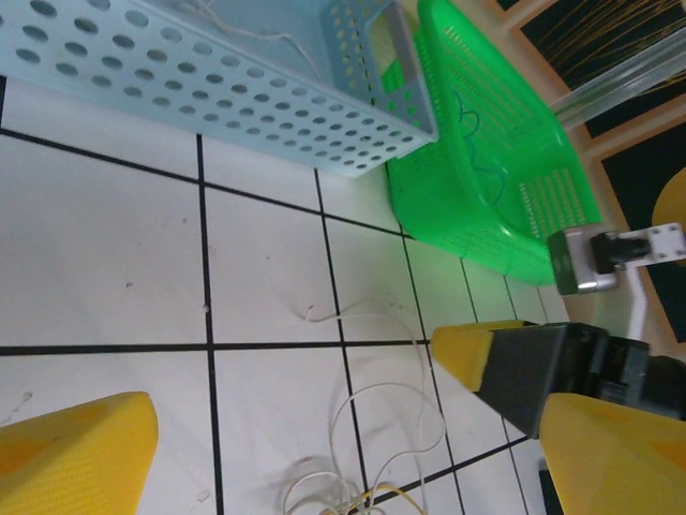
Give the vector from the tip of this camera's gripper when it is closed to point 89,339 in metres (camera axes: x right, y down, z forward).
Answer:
(-0.113, 0.001, 0.094)

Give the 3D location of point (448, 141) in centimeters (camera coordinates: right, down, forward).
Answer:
(8.1, -8.9, 31.7)

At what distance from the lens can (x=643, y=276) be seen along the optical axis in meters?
0.645

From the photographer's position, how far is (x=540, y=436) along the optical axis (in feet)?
0.314

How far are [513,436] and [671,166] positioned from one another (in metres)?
0.510

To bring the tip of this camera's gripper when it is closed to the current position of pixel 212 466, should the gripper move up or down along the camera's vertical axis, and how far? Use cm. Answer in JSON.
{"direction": "down", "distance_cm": 6.7}

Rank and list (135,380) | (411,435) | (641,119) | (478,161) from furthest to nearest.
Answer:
(641,119)
(478,161)
(411,435)
(135,380)

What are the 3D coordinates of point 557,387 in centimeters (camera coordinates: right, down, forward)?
(11.0, 6.5, 21.4)

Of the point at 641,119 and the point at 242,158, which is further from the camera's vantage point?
the point at 641,119

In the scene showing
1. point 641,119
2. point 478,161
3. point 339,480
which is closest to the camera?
point 339,480

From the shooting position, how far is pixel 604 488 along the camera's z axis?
0.242 ft

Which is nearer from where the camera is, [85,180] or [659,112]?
[85,180]

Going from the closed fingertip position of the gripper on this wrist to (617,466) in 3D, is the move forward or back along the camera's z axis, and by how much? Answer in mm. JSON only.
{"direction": "back", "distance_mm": 24}

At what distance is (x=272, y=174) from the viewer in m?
0.304

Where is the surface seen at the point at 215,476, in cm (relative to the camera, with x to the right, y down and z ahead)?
(-6.1, 10.6, 20.5)

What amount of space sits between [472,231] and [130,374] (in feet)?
0.904

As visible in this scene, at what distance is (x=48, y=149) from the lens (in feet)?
0.666

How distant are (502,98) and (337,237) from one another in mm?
348

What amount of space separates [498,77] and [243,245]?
405mm

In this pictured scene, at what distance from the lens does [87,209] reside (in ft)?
0.676

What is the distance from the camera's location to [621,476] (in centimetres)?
6.9

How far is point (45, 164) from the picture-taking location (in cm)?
19.9

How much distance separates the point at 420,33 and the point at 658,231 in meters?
0.250

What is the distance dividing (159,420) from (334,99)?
19.6cm

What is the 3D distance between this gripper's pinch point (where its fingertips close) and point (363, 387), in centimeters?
20.9

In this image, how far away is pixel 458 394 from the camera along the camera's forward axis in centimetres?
37.0

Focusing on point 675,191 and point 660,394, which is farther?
point 675,191
